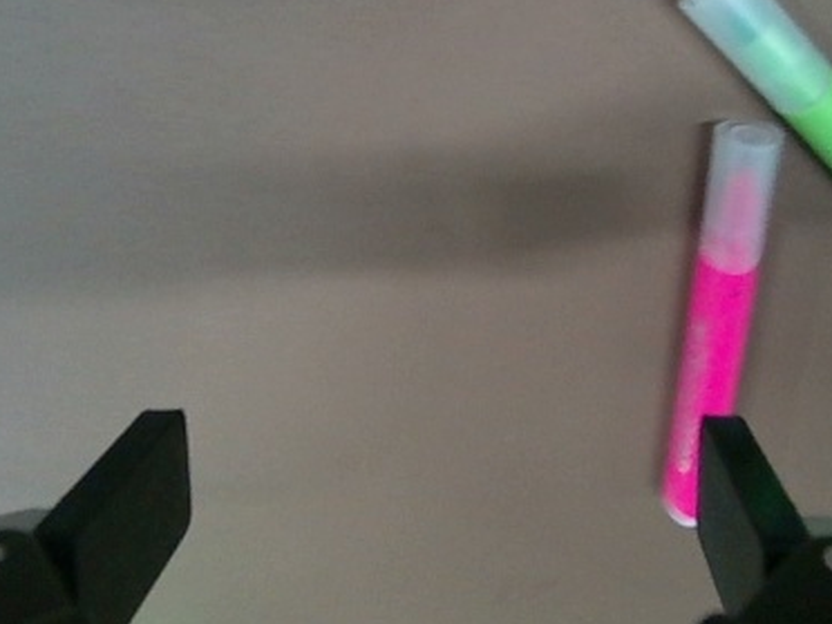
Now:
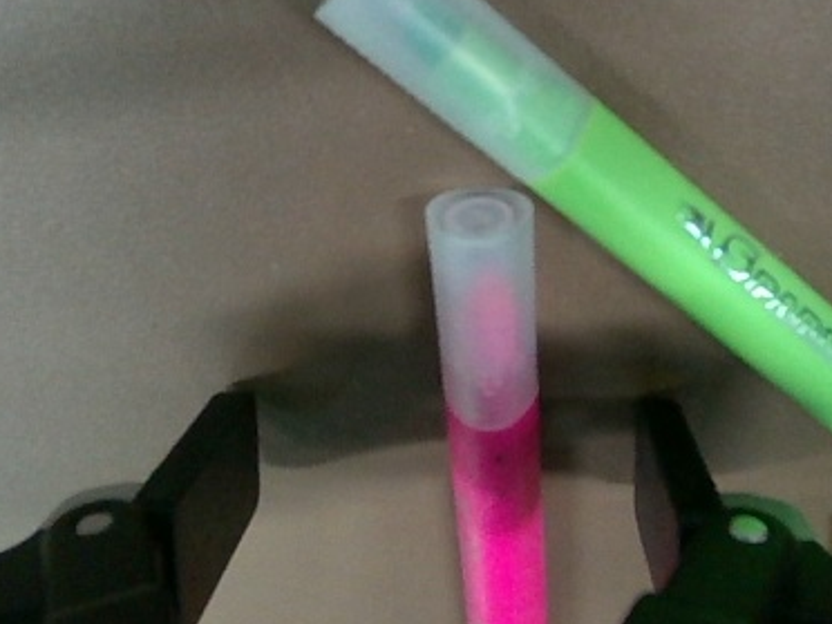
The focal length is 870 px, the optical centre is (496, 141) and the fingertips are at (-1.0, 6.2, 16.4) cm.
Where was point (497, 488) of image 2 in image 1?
[727, 313]
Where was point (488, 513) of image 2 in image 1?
[718, 336]
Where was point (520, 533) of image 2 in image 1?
[734, 342]
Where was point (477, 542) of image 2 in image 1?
[703, 348]
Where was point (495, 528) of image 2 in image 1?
[719, 340]
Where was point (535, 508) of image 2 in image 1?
[746, 323]
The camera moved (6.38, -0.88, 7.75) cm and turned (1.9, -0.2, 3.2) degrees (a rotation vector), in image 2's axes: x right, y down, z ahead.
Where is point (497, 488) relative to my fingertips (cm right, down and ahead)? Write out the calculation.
Same point in image 1: (727, 313)
Lens distortion: small
With the camera's turn undone = (727, 313) rotated by (-1.9, 0.2, -3.2) degrees = (742, 330)
Shift in x = 742 - 497 = 245 px
Pixels from centre = 742 - 496 = 246 px
Depth = (focal length * move right - pixels from centre * move ahead) / shift = (870 * 6.38 - 246 * 7.75) / 245 = (5550.6 - 1906.5) / 245 = 3644.1 / 245 = 14.9 cm
Right of the camera = (x - centre x) * depth / focal length = (497 - 496) * 14.9 / 870 = 0.0 cm
Down from the camera = (y - centre y) * depth / focal length = (488 - 141) * 14.9 / 870 = 5.9 cm
Offset = (right, down, depth) - fingertips = (0.0, 5.9, 14.9) - (-1.0, 6.2, 16.4) = (1.0, -0.3, -1.5) cm
Between the fingers? yes
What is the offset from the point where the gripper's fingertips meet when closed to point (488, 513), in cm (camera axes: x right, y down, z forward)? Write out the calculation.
Same point in image 1: (718, 336)
Lens distortion: small
With the camera's turn undone = (718, 336) rotated by (-1.9, 0.2, -3.2) degrees = (734, 354)
Shift in x = 734 - 488 = 246 px
Pixels from centre = 734 - 496 = 238 px
Depth = (focal length * move right - pixels from centre * move ahead) / shift = (870 * 6.38 - 238 * 7.75) / 246 = (5550.6 - 1844.5) / 246 = 3706.1 / 246 = 15.1 cm
Right of the camera = (x - centre x) * depth / focal length = (488 - 496) * 15.1 / 870 = -0.1 cm
Down from the camera = (y - centre y) * depth / focal length = (513 - 141) * 15.1 / 870 = 6.5 cm
Offset = (right, down, depth) - fingertips = (-0.1, 6.5, 15.1) - (-1.0, 6.2, 16.4) = (0.9, 0.3, -1.3) cm
Between the fingers? yes
